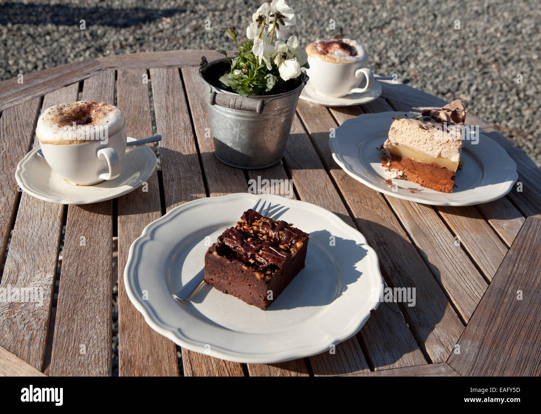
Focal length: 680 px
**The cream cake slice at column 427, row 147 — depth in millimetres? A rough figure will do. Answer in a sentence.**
It's about 733 mm away.

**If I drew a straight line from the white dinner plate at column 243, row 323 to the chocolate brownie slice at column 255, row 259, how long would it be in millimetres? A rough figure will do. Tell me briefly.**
Approximately 56 mm.

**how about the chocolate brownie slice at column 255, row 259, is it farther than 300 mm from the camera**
yep

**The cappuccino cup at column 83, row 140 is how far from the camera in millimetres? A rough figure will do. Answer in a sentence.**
It's roughly 631 mm from the lens.

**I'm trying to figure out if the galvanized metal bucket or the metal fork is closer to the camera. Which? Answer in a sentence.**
That would be the metal fork.

